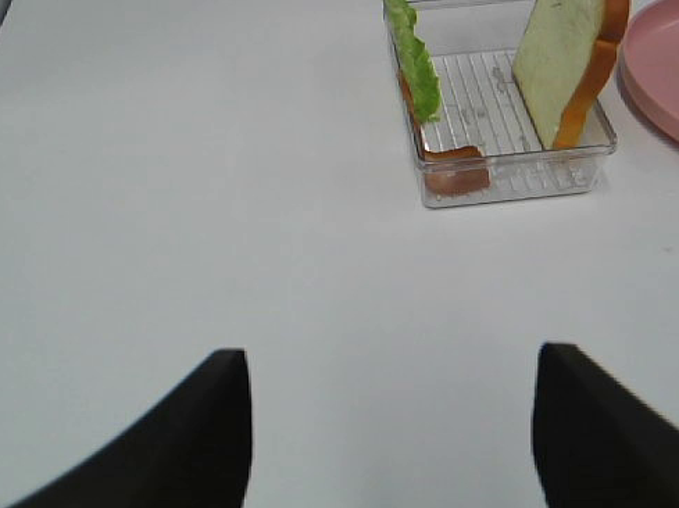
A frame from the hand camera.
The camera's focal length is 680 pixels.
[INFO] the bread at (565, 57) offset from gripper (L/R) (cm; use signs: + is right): +12.7
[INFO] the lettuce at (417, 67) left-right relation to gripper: right
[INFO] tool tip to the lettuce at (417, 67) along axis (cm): 38.9
